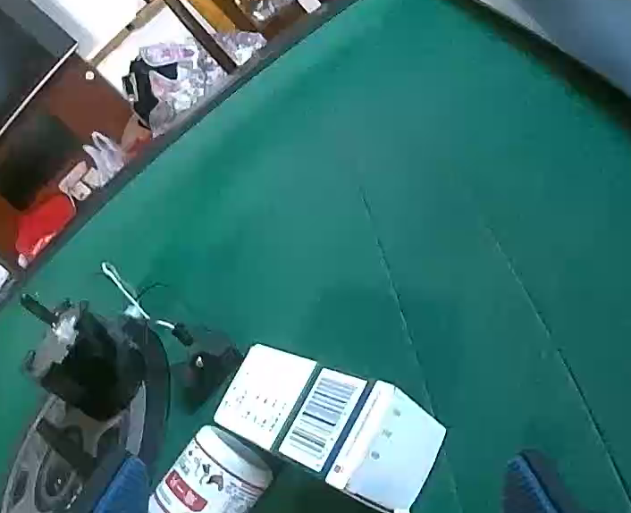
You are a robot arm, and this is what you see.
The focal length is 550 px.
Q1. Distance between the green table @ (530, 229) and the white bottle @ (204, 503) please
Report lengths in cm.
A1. About 16.2 centimetres, straight-line.

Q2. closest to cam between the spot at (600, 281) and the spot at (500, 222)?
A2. The spot at (600, 281), it seems.

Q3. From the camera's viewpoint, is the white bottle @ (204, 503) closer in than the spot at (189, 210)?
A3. Yes

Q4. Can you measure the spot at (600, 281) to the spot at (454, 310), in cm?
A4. About 5.7 centimetres.

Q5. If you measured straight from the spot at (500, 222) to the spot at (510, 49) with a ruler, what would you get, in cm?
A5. roughly 13.9 centimetres

